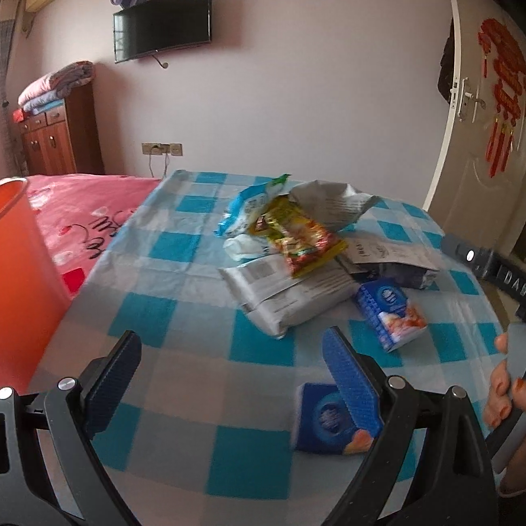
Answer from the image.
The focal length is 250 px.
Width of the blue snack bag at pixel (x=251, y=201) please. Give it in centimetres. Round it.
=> About 3 centimeters
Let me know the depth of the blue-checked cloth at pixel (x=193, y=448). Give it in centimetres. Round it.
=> About 14 centimeters
